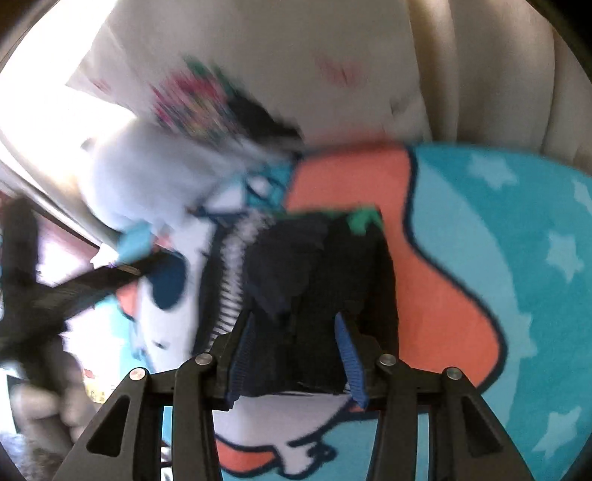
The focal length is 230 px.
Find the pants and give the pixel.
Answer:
(316, 297)

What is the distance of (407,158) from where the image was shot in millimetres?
223

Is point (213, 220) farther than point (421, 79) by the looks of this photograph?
Yes

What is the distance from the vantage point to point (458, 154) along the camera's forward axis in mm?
199

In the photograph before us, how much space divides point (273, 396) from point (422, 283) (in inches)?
6.36

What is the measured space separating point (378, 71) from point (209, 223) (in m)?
0.28

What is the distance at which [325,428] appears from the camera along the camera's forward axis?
14.0 centimetres

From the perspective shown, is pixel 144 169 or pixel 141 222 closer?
pixel 144 169

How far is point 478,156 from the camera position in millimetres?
188

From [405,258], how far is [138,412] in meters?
0.20

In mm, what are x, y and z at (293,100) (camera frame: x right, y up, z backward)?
(-2, 113, -162)

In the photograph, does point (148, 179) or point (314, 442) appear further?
point (148, 179)

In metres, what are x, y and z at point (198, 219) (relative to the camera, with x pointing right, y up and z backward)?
(-0.147, 0.032, -0.324)

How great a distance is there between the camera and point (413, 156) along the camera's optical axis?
22.0 cm

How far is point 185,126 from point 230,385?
24.4 centimetres

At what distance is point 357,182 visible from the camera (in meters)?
0.23

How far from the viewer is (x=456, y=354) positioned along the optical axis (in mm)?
131

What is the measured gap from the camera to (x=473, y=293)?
14.5 centimetres
